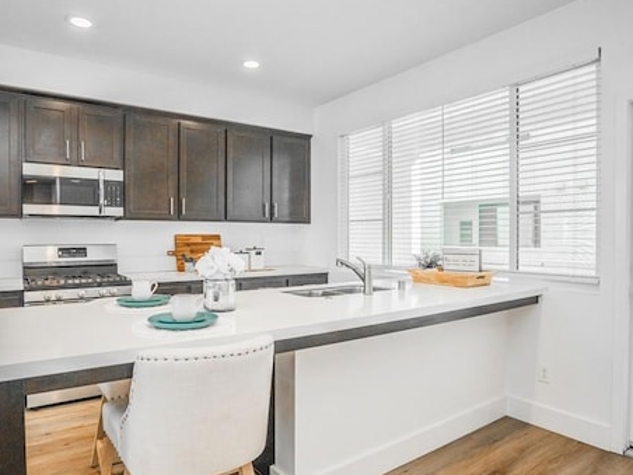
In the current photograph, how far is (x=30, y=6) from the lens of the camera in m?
2.82

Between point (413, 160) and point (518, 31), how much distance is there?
4.10 feet

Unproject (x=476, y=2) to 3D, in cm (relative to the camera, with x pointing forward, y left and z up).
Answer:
(295, -100, 148)

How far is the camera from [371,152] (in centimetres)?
459

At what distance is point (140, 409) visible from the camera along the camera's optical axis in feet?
4.19

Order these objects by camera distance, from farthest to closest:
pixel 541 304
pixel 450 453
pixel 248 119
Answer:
pixel 248 119, pixel 541 304, pixel 450 453

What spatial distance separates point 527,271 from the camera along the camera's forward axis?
3.28m

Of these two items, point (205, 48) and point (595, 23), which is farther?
point (205, 48)

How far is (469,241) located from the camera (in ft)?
11.9

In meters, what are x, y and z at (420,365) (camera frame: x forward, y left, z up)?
(2.63, -0.60, -0.74)

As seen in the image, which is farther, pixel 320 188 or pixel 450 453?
pixel 320 188

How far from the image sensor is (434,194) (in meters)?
3.93

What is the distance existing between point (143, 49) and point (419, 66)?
2304 mm

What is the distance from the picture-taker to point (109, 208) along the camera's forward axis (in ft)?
12.1

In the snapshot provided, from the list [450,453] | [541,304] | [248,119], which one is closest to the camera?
[450,453]

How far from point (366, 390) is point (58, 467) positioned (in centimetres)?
173

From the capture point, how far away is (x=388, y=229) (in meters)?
4.39

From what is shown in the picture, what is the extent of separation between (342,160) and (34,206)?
298cm

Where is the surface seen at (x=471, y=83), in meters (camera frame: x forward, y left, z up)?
(3.59, -1.18, 1.19)

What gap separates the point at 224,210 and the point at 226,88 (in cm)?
127

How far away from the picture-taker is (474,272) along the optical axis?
10.2ft

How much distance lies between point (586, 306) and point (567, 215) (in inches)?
23.3

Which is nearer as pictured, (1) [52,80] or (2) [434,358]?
(2) [434,358]
